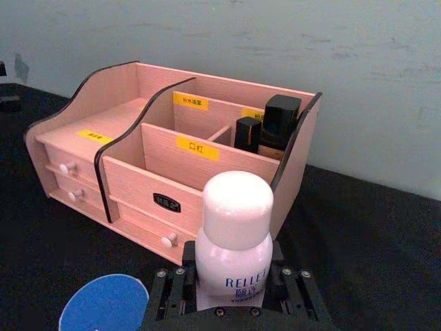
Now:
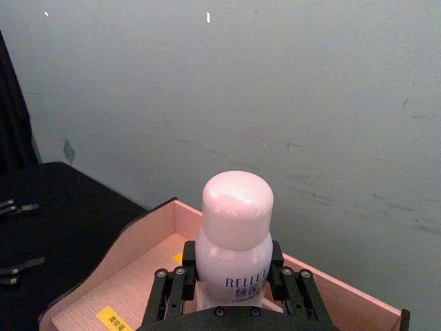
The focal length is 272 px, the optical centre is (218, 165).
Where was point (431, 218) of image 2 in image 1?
[342, 44]
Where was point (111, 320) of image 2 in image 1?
[90, 135]
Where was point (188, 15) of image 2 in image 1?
out of view
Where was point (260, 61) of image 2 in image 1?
out of view
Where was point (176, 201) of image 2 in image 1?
[137, 63]
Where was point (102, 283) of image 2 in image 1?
[77, 121]
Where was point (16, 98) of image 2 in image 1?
out of view
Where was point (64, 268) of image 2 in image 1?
hidden
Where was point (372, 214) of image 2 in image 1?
[301, 54]
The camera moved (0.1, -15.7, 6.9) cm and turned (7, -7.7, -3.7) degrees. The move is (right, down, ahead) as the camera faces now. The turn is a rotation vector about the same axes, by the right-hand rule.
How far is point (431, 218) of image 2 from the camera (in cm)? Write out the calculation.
Match in image 1: (342, 44)
Lens distortion: small
Corrected for the turn = (342, 44) rotated by (-7, 7.7, 3.7) degrees = (389, 84)
Parallax in y = 84 - 218 = -134 px
Pixels from centre = 84 - 165 = -81 px
Depth = (focal length * move down - pixels from centre * move ahead) / parallax = (272 * (-15.7) - (-81) * 6.9) / (-134) = (-4270.4 - (-558.9)) / (-134) = -3711.5 / (-134) = 27.7 cm
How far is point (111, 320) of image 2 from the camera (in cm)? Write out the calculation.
Match in image 1: (90, 135)
Lens distortion: small
Corrected for the turn = (90, 135) rotated by (-7, 7.7, 3.7) degrees = (134, 162)
Parallax in y = 162 - 320 = -158 px
Pixels from centre = 162 - 165 = -3 px
Depth = (focal length * move down - pixels from centre * move ahead) / parallax = (272 * (-15.7) - (-3) * 6.9) / (-158) = (-4270.4 - (-20.7)) / (-158) = -4249.7 / (-158) = 26.9 cm
